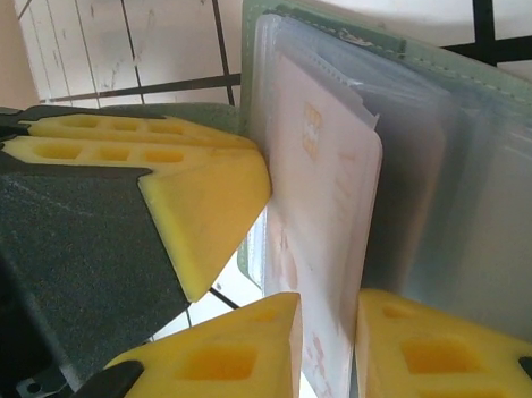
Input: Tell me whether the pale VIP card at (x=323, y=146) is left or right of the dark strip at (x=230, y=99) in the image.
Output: Right
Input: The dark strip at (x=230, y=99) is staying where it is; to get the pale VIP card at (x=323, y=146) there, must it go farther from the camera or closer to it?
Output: Farther
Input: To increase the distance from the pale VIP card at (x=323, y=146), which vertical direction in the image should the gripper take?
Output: Down
